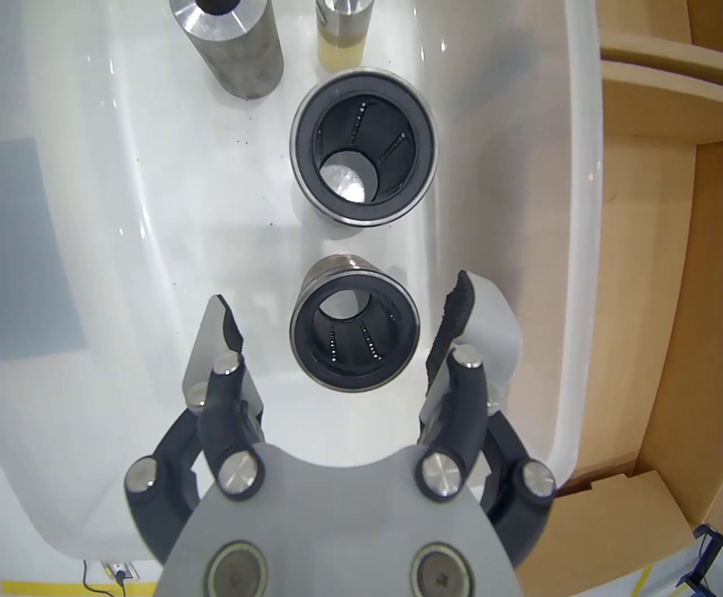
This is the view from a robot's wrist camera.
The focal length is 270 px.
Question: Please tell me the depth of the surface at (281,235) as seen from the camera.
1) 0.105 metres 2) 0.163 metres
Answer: 2

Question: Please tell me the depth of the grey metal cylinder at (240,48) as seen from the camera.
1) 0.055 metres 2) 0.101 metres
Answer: 2

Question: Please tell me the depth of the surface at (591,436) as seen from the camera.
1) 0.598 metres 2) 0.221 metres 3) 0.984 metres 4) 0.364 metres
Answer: 2

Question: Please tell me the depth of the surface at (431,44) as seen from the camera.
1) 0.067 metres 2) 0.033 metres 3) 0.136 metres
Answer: 3

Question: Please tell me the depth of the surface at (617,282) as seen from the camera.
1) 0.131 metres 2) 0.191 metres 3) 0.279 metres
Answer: 2

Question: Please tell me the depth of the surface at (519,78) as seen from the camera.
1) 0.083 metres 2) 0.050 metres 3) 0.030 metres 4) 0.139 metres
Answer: 1

